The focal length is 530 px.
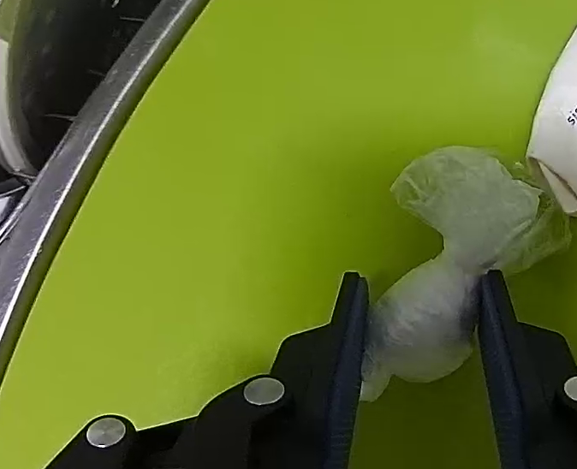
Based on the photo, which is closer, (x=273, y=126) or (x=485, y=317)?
(x=485, y=317)

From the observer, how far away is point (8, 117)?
0.529 feet

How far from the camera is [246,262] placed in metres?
0.149

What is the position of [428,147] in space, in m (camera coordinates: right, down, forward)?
(0.042, -0.026, 0.152)

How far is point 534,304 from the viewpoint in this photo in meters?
0.132

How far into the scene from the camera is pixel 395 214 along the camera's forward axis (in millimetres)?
147

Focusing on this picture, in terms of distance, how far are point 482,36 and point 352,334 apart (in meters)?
0.120

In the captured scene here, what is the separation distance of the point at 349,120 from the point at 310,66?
2.5 centimetres

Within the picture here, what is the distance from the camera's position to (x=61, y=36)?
0.184 metres

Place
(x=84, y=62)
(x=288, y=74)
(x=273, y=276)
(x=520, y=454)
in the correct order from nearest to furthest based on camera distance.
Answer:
1. (x=520, y=454)
2. (x=273, y=276)
3. (x=288, y=74)
4. (x=84, y=62)

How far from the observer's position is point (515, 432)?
7.3 centimetres

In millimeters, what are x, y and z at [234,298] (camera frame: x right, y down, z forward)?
(-16, 18, 147)

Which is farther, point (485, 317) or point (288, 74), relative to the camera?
point (288, 74)

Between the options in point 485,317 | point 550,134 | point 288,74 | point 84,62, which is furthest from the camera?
point 84,62

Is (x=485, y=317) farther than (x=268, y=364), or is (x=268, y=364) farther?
(x=268, y=364)

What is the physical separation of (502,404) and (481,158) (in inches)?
2.39

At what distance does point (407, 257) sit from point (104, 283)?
9.1cm

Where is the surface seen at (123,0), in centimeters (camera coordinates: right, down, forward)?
(-8.0, -10.1, 21.5)

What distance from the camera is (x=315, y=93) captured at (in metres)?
0.164

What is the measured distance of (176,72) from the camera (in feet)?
0.572

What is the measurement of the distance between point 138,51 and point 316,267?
0.326 feet

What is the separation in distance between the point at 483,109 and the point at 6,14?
0.153 m

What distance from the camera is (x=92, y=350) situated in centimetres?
14.7
